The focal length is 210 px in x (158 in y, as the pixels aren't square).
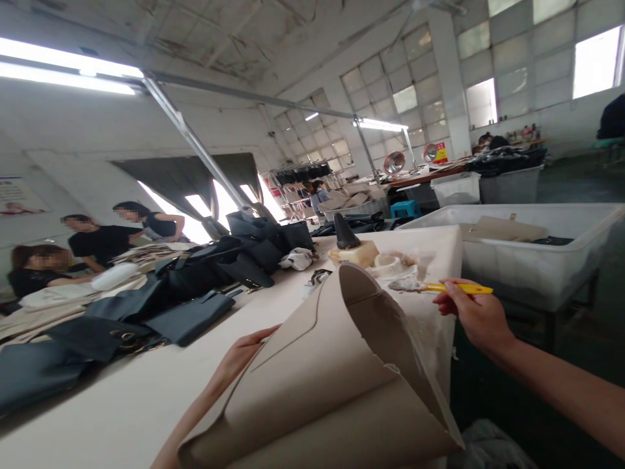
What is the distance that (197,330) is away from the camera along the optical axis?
604 millimetres

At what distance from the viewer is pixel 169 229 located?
2.561m

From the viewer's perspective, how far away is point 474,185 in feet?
6.977

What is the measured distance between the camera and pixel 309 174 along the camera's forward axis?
773.9cm

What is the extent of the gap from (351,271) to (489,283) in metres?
0.765

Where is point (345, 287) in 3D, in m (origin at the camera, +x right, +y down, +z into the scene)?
(0.067, 0.141, 0.405)

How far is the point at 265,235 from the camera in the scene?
878 mm

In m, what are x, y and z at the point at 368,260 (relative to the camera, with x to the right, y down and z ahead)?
(0.157, 0.098, 0.556)

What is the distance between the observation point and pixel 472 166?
8.272 feet

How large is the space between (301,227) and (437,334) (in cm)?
75.1

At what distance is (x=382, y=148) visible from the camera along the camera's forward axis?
7.568 metres

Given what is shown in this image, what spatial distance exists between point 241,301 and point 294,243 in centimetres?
35.5

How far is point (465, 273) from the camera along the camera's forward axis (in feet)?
2.765

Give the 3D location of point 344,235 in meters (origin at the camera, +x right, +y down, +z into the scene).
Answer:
(0.090, 0.003, 0.567)

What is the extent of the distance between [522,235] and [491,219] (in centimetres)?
21.6

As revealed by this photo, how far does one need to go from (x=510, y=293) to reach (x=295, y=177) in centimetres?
720.8

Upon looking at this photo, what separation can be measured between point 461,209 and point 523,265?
2.336 ft

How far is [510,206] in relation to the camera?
918 mm
